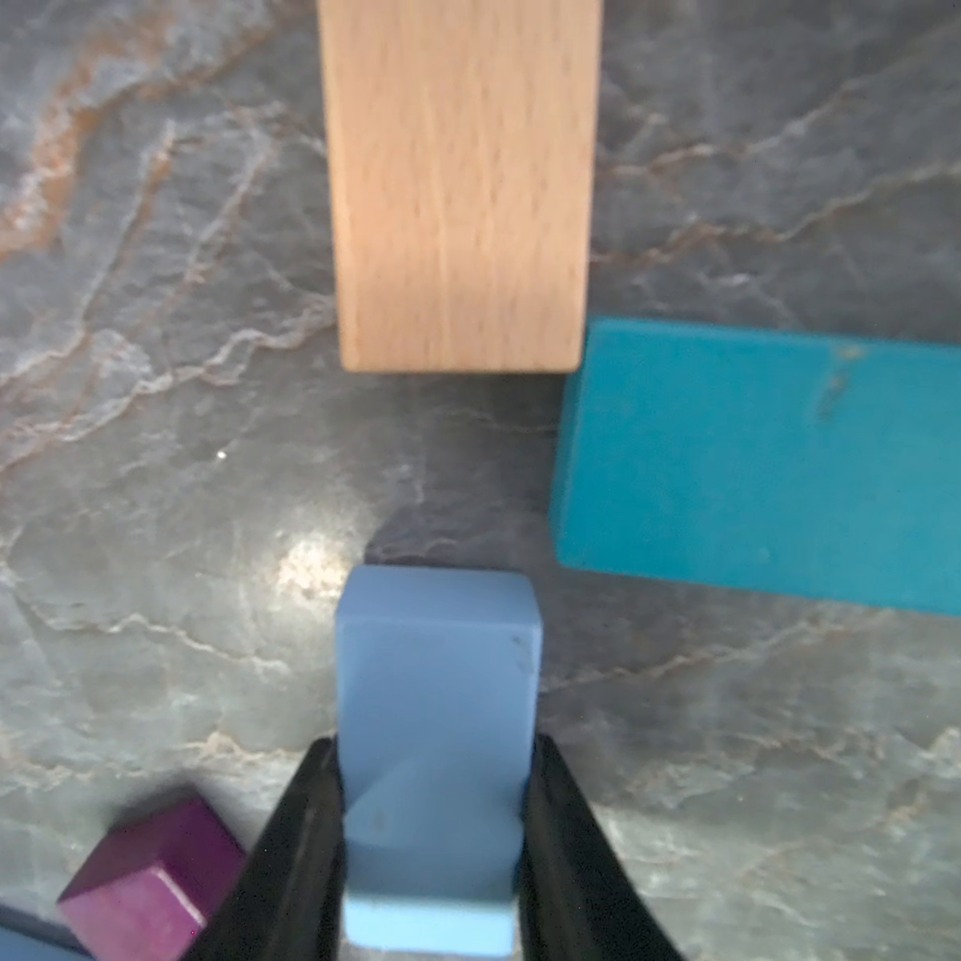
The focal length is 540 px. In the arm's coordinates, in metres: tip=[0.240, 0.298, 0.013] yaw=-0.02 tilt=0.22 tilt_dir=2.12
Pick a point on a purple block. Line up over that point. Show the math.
Purple block: pixel (150, 882)
Going straight down, the gripper lands at: (424, 777)
Offset right in the image ≈ -0.050 m
Offset up in the image ≈ -0.020 m
Image right, in the arm's axes = (cos(yaw), sin(yaw)) = (cos(-0.02), sin(-0.02)) = (1.000, -0.020)
Image up, in the arm's axes = (-sin(yaw), cos(yaw)) = (0.020, 1.000)
Move = offset right × image right + offset up × image up = -0.050 × (1.000, -0.020) + (-0.020) × (0.020, 1.000) = (-0.050, -0.019) m
Target = tip + move = (0.240, 0.298) + (-0.050, -0.019) = (0.190, 0.279) m
Length of the move = √((-0.050)² + (-0.019)²) = 0.053 m
Lined up before the move (within 0.02 m)? 0.053 ≥ 0.02, so no
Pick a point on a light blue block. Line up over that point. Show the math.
Light blue block: pixel (436, 665)
Going straight down, the gripper lands at: (424, 777)
Offset right in the image ≈ 0.002 m
Offset up in the image ≈ 0.028 m
Image right, in the arm's axes = (cos(yaw), sin(yaw)) = (cos(-0.02), sin(-0.02)) = (1.000, -0.020)
Image up, in the arm's axes = (-sin(yaw), cos(yaw)) = (0.020, 1.000)
Move = offset right × image right + offset up × image up = 0.002 × (1.000, -0.020) + 0.028 × (0.020, 1.000) = (0.003, 0.028) m
Target = tip + move = (0.240, 0.298) + (0.003, 0.028) = (0.243, 0.326) m
Length of the move = √(0.003² + 0.028²) = 0.028 m
Lined up before the move (within 0.02 m)? 0.028 ≥ 0.02, so no
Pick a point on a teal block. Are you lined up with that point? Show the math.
Teal block: pixel (833, 465)
Going straight down, the gripper lands at: (424, 777)
Offset right in the image ≈ 0.049 m
Offset up in the image ≈ 0.059 m
Image right, in the arm's axes = (cos(yaw), sin(yaw)) = (cos(-0.02), sin(-0.02)) = (1.000, -0.020)
Image up, in the arm's axes = (-sin(yaw), cos(yaw)) = (0.020, 1.000)
Move = offset right × image right + offset up × image up = 0.049 × (1.000, -0.020) + 0.059 × (0.020, 1.000) = (0.050, 0.058) m
Target = tip + move = (0.240, 0.298) + (0.050, 0.058) = (0.290, 0.356) m
Length of the move = √(0.050² + 0.058²) = 0.077 m
Lined up (within 0.02 m)? 0.077 ≥ 0.02, so no
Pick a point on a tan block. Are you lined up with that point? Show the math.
Tan block: pixel (458, 182)
Going straight down, the gripper lands at: (424, 777)
Offset right in the image ≈ 0.004 m
Offset up in the image ≈ 0.087 m
Image right, in the arm's axes = (cos(yaw), sin(yaw)) = (cos(-0.02), sin(-0.02)) = (1.000, -0.020)
Image up, in the arm's axes = (-sin(yaw), cos(yaw)) = (0.020, 1.000)
Move = offset right × image right + offset up × image up = 0.004 × (1.000, -0.020) + 0.087 × (0.020, 1.000) = (0.006, 0.087) m
Target = tip + move = (0.240, 0.298) + (0.006, 0.087) = (0.246, 0.385) m
Length of the move = √(0.006² + 0.087²) = 0.087 m
Lined up (within 0.02 m)? 0.087 ≥ 0.02, so no
